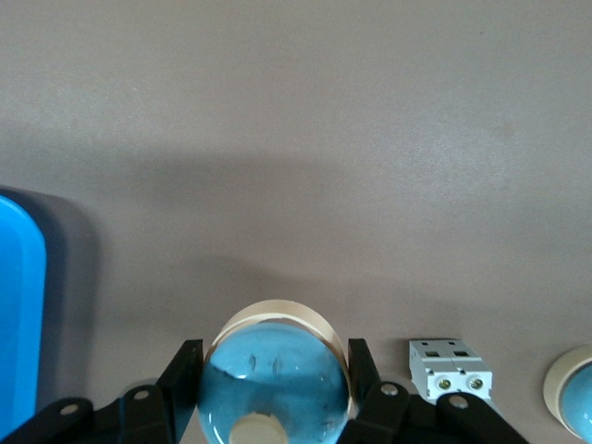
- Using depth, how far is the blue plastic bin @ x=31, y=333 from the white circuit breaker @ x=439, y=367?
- 25.3 cm
